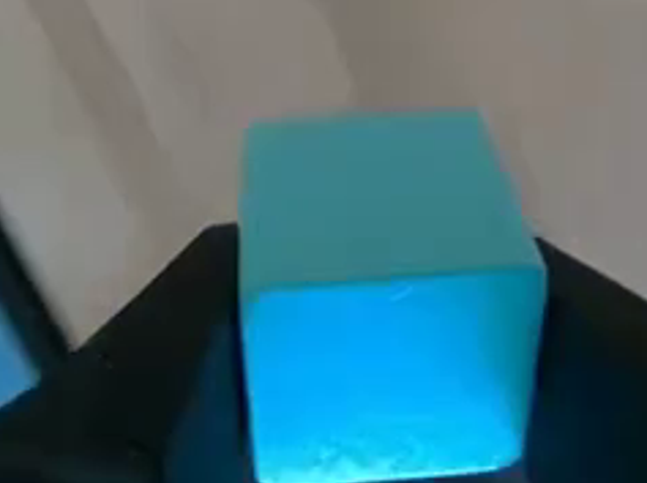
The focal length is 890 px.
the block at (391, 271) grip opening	3 cm
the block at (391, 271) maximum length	4 cm
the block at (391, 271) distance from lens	9 cm
